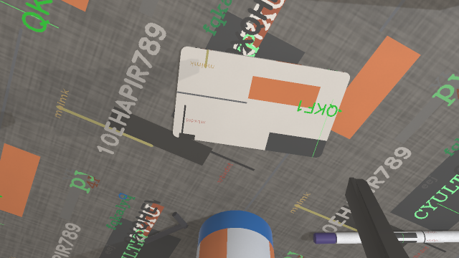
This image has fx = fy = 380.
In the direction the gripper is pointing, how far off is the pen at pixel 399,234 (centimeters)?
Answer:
About 9.0 cm
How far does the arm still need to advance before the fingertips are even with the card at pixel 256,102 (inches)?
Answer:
About 3.9 in
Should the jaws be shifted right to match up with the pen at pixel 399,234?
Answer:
Yes
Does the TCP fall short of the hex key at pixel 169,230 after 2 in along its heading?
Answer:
Yes
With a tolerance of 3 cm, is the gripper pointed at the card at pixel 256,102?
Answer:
No
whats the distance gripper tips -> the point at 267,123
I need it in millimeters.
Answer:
About 117 mm
